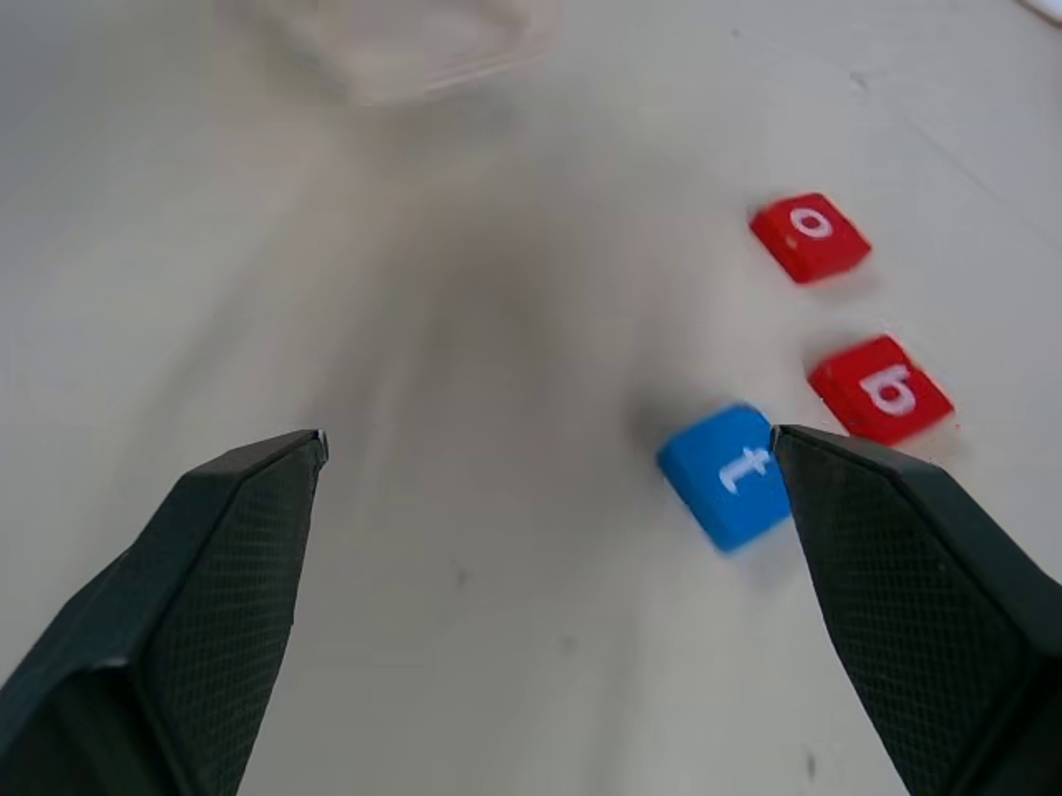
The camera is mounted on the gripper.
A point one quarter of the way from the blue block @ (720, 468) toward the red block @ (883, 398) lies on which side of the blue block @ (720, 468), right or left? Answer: right
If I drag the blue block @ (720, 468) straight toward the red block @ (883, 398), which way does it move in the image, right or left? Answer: right
